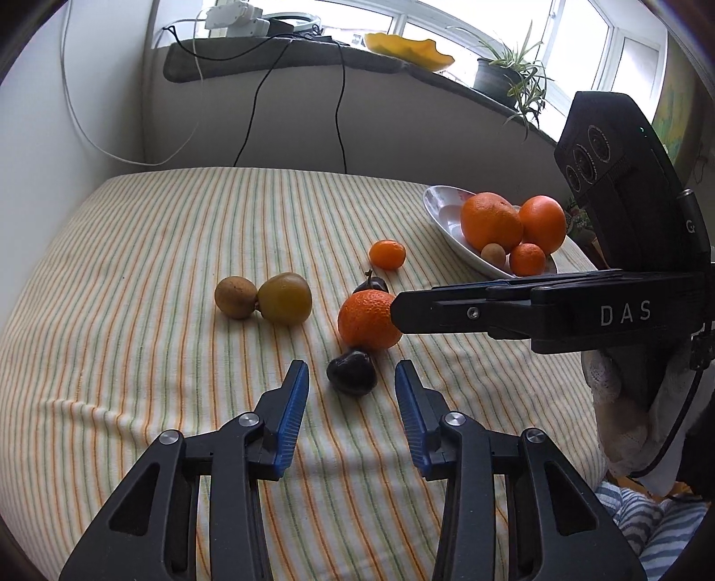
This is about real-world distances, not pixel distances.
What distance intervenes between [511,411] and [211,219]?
0.29 m

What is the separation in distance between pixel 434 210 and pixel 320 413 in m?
0.23

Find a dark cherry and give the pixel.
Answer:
[351, 372]

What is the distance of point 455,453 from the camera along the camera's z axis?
67 mm

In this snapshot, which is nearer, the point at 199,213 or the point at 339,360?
the point at 339,360

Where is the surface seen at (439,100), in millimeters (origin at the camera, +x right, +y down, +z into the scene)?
(176, -394, 428)

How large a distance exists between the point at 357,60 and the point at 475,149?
33.8 cm

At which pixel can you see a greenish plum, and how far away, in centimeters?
[285, 298], 15.0 centimeters

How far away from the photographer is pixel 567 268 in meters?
0.35

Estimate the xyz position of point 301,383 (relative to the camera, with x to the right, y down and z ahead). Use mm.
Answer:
(-20, 35, 105)

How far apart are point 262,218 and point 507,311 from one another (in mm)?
218

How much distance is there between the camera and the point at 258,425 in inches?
2.92

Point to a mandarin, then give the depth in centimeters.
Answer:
(369, 318), 14.2 centimeters

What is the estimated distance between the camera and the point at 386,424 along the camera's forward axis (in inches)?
5.20

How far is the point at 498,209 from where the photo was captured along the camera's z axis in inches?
9.27

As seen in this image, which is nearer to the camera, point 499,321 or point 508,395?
point 499,321

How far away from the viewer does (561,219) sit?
9.25 inches

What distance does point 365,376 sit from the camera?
13.2 centimetres

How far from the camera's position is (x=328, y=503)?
0.321 feet

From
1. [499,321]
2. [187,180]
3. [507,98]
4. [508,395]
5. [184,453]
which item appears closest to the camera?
[184,453]

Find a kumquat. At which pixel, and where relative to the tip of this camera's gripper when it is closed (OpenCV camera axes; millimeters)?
(387, 255), offset (28, -67, 84)

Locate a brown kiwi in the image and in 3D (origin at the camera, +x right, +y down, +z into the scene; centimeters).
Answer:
[236,297], at (-6.7, 0.1, 14.9)
